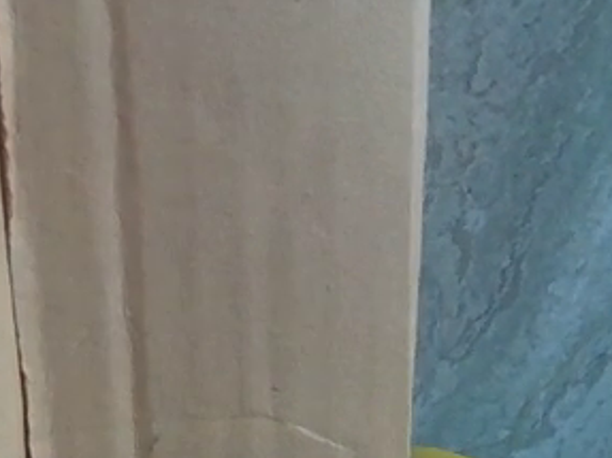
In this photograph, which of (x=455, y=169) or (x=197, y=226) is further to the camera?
(x=455, y=169)

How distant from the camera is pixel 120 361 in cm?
6.6

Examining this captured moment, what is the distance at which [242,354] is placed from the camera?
0.224 ft

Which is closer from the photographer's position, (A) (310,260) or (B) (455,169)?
(A) (310,260)

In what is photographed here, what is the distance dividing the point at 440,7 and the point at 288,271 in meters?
0.115

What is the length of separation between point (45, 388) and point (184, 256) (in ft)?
0.050

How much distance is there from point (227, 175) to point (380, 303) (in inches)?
0.67

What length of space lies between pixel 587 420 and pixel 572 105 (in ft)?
0.231

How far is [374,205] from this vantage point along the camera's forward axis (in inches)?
2.69

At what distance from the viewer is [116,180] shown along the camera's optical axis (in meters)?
0.062

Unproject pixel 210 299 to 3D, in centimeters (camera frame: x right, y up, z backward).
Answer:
(-0.8, -0.6, -6.7)

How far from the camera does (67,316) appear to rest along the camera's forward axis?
6.4 centimetres

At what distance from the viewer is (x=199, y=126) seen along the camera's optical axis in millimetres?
63

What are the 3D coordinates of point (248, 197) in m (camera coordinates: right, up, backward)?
(-0.005, 0.003, -0.065)

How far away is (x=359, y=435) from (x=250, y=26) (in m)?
0.036

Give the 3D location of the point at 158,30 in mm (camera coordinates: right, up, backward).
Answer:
(-11, 15, -61)

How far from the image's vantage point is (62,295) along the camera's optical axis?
6.3cm

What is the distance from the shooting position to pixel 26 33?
5.8 cm

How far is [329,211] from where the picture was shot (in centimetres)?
6.7

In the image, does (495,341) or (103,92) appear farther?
(495,341)
